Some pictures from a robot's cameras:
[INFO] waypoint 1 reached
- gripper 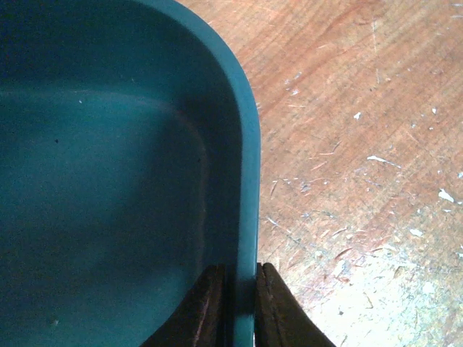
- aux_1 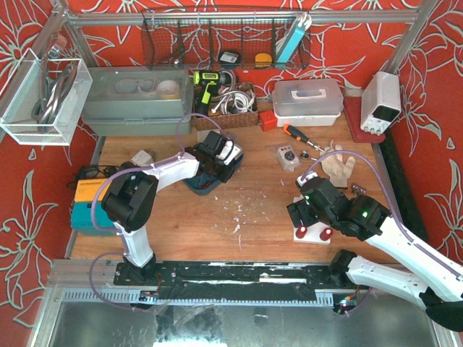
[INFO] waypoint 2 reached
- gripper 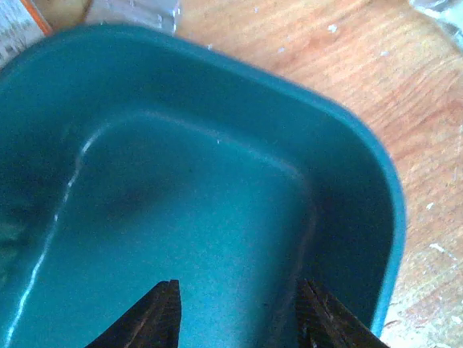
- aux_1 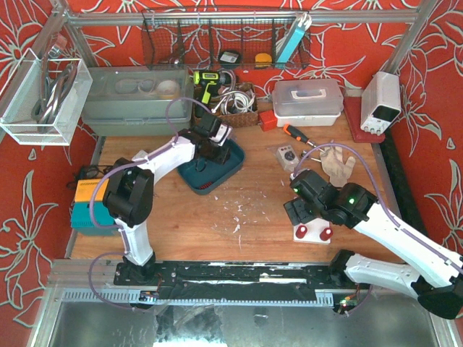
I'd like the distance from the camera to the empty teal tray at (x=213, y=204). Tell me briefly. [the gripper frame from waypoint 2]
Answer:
Estimated at 174 millimeters.
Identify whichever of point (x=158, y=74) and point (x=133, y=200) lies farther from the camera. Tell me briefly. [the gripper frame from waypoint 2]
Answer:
Point (x=133, y=200) is the farther one.
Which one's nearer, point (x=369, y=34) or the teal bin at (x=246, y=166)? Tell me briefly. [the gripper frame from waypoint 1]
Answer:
The nearer one is the teal bin at (x=246, y=166).
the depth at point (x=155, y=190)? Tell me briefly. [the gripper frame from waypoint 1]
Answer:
Estimated at 136 millimeters.
